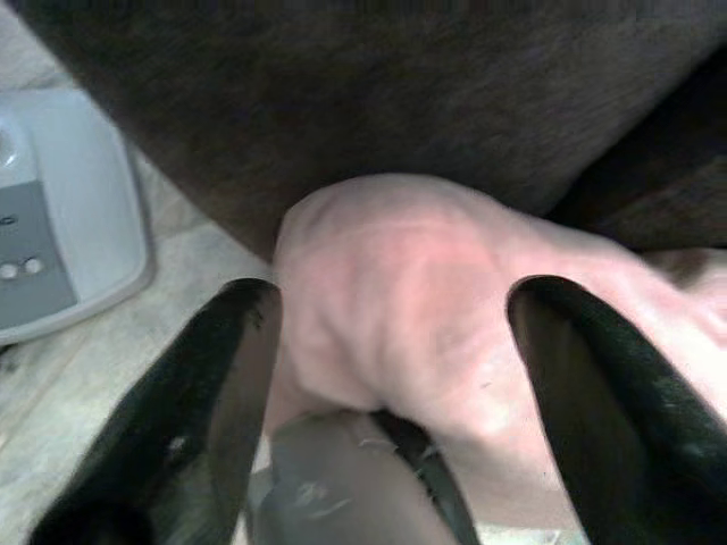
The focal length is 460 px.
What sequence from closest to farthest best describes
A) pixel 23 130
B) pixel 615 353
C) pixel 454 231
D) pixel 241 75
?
pixel 615 353 → pixel 241 75 → pixel 454 231 → pixel 23 130

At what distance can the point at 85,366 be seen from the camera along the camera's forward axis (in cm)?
43.1

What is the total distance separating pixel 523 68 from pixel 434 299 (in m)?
0.08

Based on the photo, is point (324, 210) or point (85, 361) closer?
point (324, 210)

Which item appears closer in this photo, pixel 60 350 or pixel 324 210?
pixel 324 210

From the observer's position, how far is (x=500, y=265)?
6.37 inches

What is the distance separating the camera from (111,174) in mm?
435

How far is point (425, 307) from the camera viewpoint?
0.15m

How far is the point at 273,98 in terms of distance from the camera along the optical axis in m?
0.15

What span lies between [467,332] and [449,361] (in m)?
0.01

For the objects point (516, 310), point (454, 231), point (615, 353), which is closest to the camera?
point (615, 353)

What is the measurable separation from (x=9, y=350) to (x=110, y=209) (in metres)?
0.16

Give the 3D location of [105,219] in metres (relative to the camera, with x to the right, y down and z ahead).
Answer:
(-0.243, -0.045, 0.424)

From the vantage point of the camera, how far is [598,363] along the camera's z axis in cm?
6.6

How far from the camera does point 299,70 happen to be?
135 mm

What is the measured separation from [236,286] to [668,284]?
0.608ft

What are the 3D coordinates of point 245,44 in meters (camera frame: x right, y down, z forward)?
(-0.033, -0.061, 0.124)

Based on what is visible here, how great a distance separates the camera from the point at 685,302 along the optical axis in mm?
188

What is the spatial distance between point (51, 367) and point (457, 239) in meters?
0.43

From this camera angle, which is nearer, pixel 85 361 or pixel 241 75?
pixel 241 75

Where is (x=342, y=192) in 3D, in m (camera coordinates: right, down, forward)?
(-0.010, -0.031, 0.189)

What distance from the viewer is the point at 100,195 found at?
0.43 m

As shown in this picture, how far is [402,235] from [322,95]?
5.4cm
